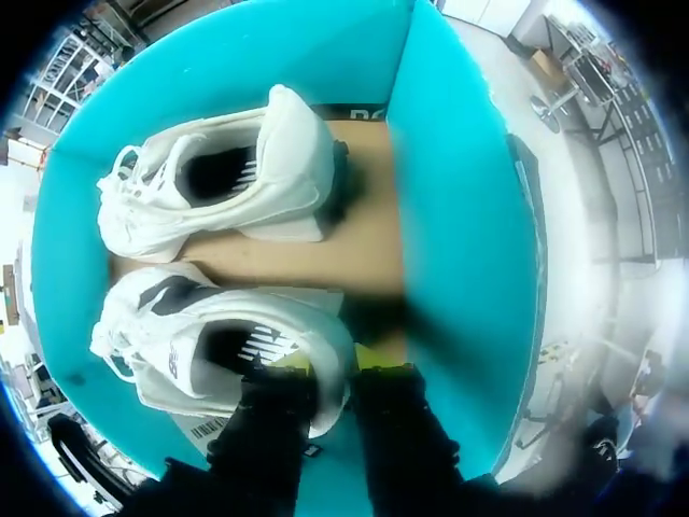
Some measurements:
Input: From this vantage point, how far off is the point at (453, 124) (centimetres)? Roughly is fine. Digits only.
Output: 8
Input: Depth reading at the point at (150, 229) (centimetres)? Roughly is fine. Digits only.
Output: 11
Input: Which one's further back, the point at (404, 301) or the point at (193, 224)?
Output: point at (404, 301)
